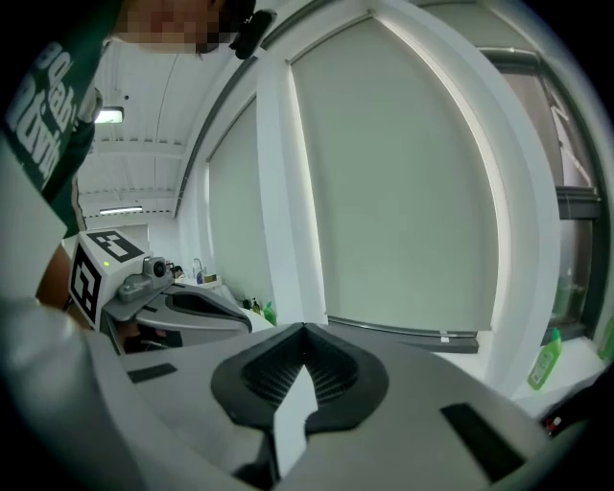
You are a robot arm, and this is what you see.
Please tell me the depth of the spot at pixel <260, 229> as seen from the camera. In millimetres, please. 1003
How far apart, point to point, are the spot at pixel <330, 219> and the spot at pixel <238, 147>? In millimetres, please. 1220
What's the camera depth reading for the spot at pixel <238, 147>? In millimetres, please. 1142
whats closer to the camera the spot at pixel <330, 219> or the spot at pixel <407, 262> spot at pixel <407, 262>
